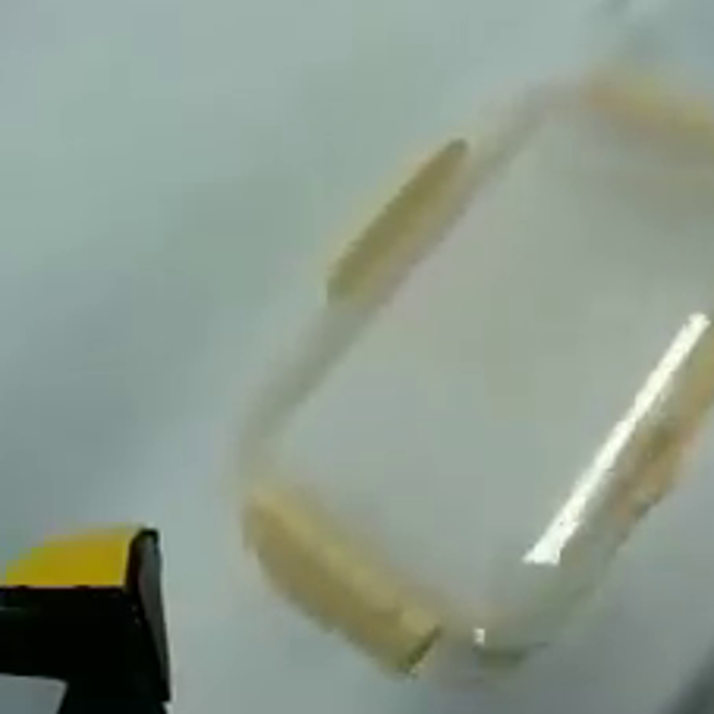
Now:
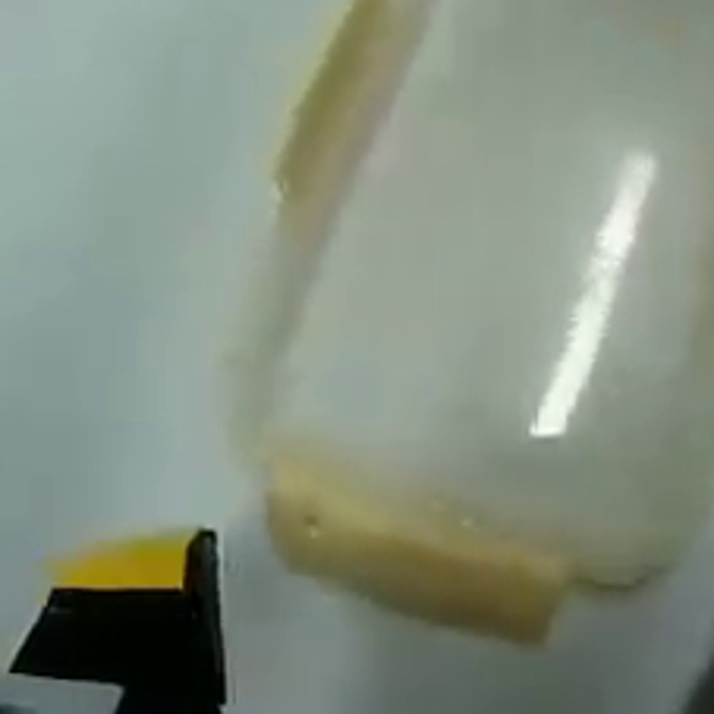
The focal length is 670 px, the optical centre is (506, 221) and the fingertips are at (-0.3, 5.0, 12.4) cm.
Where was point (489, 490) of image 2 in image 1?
[405, 550]
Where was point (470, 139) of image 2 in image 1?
[484, 299]
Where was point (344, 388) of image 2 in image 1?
[330, 447]
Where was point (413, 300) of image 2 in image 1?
[400, 402]
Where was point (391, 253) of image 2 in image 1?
[395, 364]
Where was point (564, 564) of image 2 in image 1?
[432, 617]
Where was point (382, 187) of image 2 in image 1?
[404, 316]
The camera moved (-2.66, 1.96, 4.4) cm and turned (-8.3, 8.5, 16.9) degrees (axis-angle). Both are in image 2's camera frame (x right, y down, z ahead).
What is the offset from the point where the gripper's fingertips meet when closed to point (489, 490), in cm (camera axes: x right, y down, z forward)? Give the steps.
Same point in image 1: (405, 550)
Lens distortion: significant, but it mostly cancels in the depth
With the camera's turn undone = (405, 550) rotated by (8.3, -8.5, -16.9) degrees = (395, 472)
Disparity in x = 395 − 489 = -94 px
Pixels from centre = 395 − 506 = -111 px
Depth = (focal length × move right − pixels from centre × move ahead) / disparity = (670 × (-2.66) − (-111) × 4.4) / (-94) = (-1782.2 − (-488.4)) / (-94) = -1293.8 / (-94) = 13.8 cm
Right of the camera ≈ -0.4 cm
Down from the camera ≈ 5.8 cm
Offset = (right, down, depth) − fingertips = (-0.4, 5.8, 13.8) − (-0.3, 5.0, 12.4) = (-0.1, 0.8, 1.4) cm
Would closing now pinch that exact spot? maybe
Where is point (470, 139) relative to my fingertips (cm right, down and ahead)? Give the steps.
Same point in image 1: (484, 299)
Lens distortion: small
With the camera's turn undone = (484, 299) rotated by (8.3, -8.5, -16.9) degrees = (395, 221)
Disparity in y = 221 − 139 = 82 px
Pixels from centre = 221 − 221 = 0 px
Depth = (focal length × move down − pixels from centre × move ahead) / disparity = (670 × 1.96 − 0 × 4.4) / 82 = (1313.2 − 0) / 82 = 1313.2 / 82 = 16.0 cm
Right of the camera = (x − centre x) × depth / focal length = (470 − 506) × 16.0 / 670 = -0.9 cm
Down from the camera = (y − centre y) × depth / focal length = (139 − 221) × 16.0 / 670 = -2.0 cm
Offset = (right, down, depth) − fingertips = (-0.9, -2.0, 16.0) − (-0.3, 5.0, 12.4) = (-0.6, -7.0, 3.6) cm
Would closing now pinch that exact spot? no
